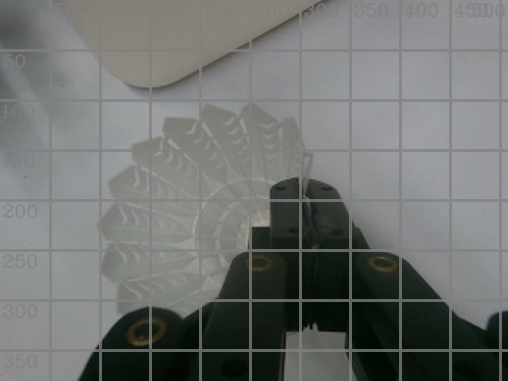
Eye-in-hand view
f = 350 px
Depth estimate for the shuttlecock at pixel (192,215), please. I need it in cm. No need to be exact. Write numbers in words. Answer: sixteen centimetres
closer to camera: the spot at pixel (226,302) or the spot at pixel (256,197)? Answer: the spot at pixel (226,302)
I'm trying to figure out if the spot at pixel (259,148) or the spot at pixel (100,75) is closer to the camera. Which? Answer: the spot at pixel (259,148)
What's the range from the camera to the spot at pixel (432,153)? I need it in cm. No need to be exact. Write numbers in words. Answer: nineteen centimetres
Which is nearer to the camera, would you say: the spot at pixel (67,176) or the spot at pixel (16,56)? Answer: the spot at pixel (67,176)
